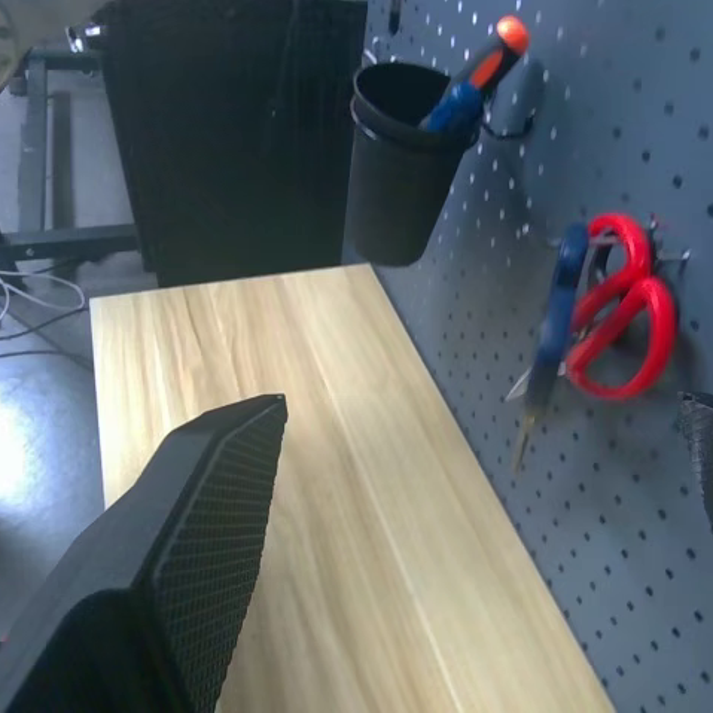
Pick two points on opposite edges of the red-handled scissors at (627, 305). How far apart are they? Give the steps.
True size: about 7.9 cm
Edges: (611, 397), (641, 227)
Size in pixels = sqrt((641 - 611)^2 + (397 - 227)^2) = 173 px
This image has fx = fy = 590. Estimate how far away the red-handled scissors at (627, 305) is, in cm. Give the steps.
Distance = focal length * true size / size in pixels = 590 * 7.9 / 173 = 26.9 cm
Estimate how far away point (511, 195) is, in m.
0.40
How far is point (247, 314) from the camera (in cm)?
58.8
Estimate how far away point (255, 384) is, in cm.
52.6
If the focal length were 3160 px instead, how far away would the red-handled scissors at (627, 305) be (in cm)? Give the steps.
Distance = focal length * true size / size in pixels = 3160 * 7.9 / 173 = 144.3 cm
